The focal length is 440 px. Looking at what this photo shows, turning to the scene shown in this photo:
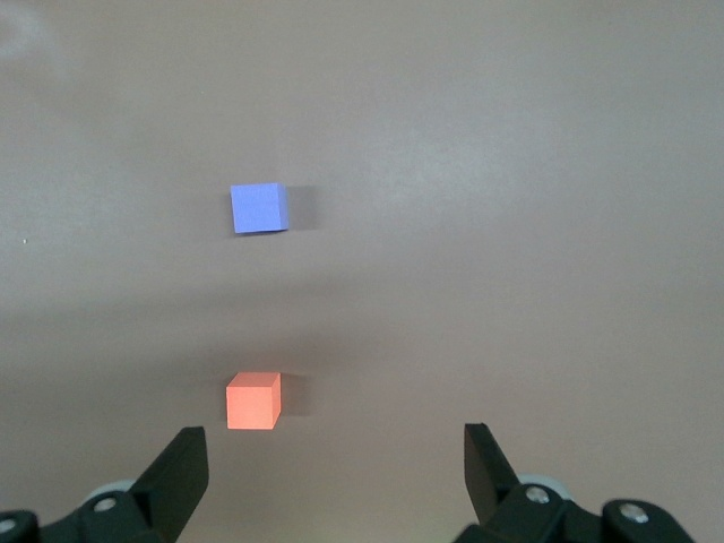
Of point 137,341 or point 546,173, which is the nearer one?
point 546,173

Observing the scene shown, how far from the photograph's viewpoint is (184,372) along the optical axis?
25.59 inches

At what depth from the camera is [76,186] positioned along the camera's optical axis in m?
0.613

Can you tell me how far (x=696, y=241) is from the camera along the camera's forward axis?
0.614 metres

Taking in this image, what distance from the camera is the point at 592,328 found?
63.3 cm

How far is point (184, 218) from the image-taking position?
0.618 meters

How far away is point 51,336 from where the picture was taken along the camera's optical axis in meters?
0.643

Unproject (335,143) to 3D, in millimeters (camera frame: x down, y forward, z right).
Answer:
(-179, 601, -41)

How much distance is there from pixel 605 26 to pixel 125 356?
32.22 inches

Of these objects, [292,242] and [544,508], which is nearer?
[544,508]

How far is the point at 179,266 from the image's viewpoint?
0.627m

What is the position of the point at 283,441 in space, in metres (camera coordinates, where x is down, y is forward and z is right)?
(0.256, 0.663, -0.124)

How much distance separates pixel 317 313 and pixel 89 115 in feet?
1.371

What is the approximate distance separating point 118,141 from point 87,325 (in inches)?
10.64

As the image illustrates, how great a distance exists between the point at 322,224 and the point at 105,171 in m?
0.314

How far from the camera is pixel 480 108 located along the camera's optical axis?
59.3cm

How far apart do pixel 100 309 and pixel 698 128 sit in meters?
0.882

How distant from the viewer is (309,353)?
25.34 inches

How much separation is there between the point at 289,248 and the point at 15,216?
394mm

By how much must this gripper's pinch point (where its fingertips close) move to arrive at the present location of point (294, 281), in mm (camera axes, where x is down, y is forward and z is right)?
(-49, 465, -90)

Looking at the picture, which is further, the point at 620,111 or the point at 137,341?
the point at 137,341

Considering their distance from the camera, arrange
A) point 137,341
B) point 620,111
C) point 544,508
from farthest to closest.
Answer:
point 137,341 → point 620,111 → point 544,508

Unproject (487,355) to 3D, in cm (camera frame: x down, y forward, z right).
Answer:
(12.1, 64.1, 17.9)

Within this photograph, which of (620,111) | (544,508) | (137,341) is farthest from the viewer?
(137,341)

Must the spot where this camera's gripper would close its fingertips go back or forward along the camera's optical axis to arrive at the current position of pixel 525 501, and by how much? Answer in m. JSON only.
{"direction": "back", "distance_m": 0.062}

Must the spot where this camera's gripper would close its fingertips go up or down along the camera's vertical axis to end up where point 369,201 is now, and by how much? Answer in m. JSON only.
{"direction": "up", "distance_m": 0.159}

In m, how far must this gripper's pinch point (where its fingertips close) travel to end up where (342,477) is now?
0.568
